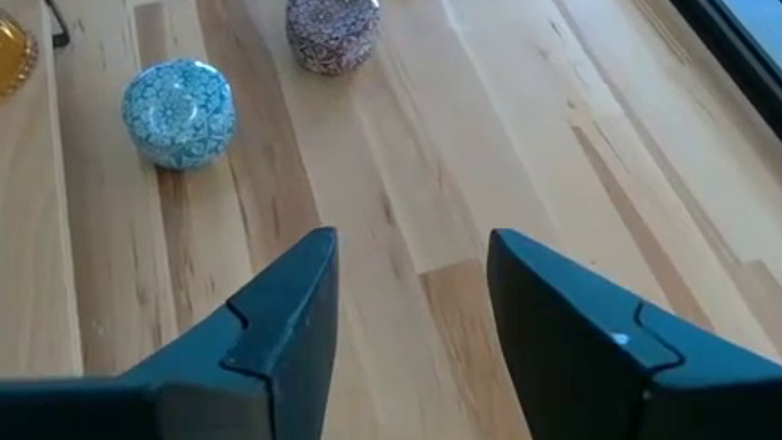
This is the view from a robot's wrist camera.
how far do I still have to push forward to be even with the pale blue holder at pixel (178, 96)
No need to be exact.
around 23 centimeters
How does the arm need to move the fingertips, in the gripper frame, to reach the pink patterned holder at pixel (333, 9)? No need to be exact.
left: 3 centimeters; up: 1 centimeter; forward: 30 centimeters
how far left-right is the pale blue holder at pixel (178, 96) relative to the hand
No need to be exact.
left: 12 centimeters
